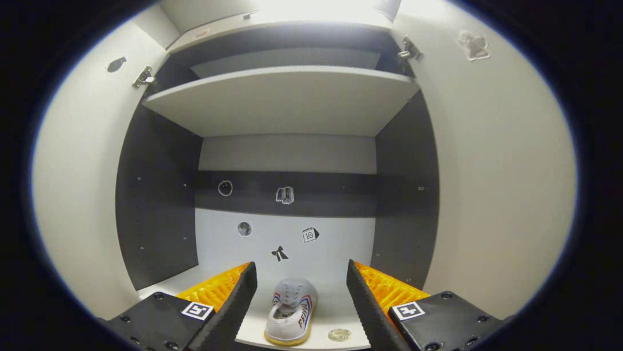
Measured from the camera, the point at (365, 116) sits behind the point at (434, 253) by 198 mm.
Looking through the camera, the point at (366, 132) is about 433 mm away.
From the look of it, the point at (374, 229) is 418 mm from the camera.
The vector from the point at (301, 56) to the point at (425, 83) has a length of 286 mm.
The point at (301, 56) sits 334 mm from the camera.
The real-world distance between the point at (366, 132) and the point at (374, 229) is approximately 274 mm.
From where the picture was taken, the point at (425, 83) is about 175 mm away.
A string stretched from the point at (434, 253) to the point at (323, 310) would measure 261 mm.
